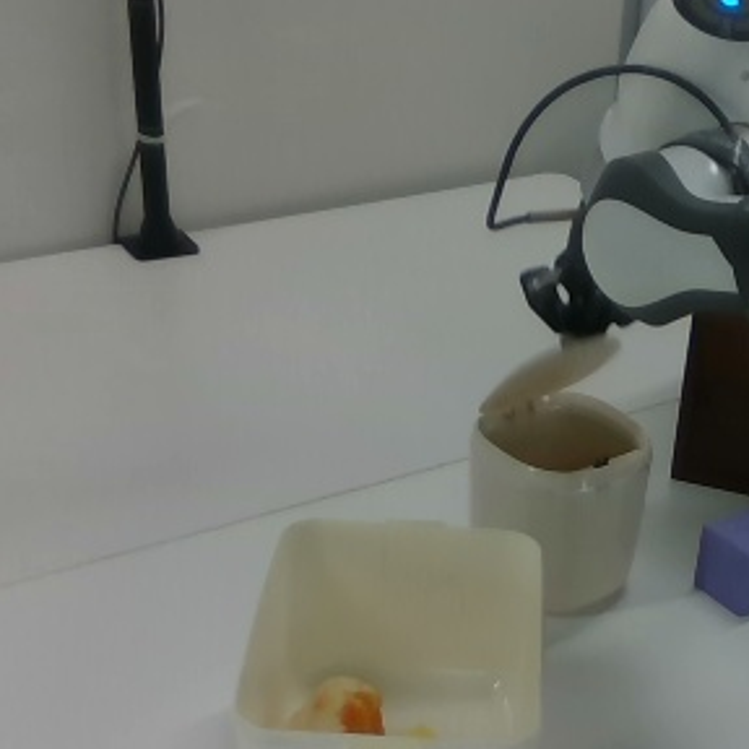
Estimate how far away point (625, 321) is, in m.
1.216
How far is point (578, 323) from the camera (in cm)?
120.0
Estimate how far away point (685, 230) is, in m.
0.888
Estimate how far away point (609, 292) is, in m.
0.949
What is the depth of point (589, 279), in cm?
115.2
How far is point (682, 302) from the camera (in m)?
0.920
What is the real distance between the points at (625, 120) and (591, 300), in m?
0.178
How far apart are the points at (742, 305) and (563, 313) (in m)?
0.333
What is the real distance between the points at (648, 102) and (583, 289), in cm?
20.3
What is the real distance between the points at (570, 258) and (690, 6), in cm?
23.6
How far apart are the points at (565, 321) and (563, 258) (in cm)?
5.7
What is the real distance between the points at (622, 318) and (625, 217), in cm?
30.2
